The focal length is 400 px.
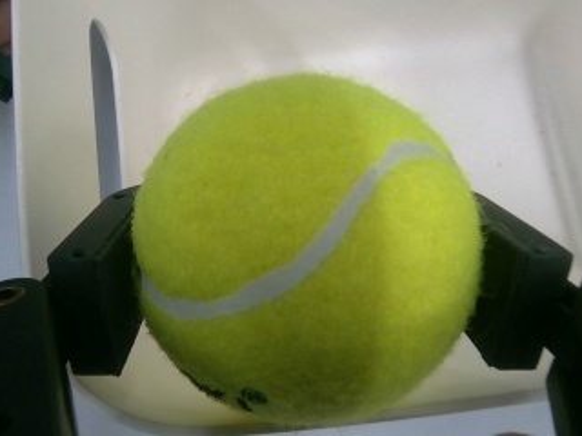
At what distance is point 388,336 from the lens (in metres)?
0.06

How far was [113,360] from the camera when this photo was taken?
74 mm

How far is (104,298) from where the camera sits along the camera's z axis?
0.07 m

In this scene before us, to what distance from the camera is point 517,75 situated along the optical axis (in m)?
0.25

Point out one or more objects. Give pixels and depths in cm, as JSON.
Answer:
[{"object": "yellow-green tennis ball", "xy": [304, 249], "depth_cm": 5.7}]

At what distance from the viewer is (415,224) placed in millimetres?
61

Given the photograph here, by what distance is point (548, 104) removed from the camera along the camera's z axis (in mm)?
243

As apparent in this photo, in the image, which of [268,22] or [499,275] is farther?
[268,22]

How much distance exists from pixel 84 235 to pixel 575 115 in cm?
26.1

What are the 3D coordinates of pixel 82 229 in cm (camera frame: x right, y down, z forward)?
(-4.3, 0.2, 7.8)

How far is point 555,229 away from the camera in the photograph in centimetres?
23.5

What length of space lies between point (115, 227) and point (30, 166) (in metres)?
0.03

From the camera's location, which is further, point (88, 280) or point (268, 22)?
point (268, 22)

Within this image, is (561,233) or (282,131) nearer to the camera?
(282,131)

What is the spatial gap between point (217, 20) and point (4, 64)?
0.11 metres

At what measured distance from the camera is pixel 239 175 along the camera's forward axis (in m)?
0.06

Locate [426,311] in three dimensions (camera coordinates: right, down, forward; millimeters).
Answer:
(21, 14, 62)

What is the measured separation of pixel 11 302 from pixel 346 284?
57mm
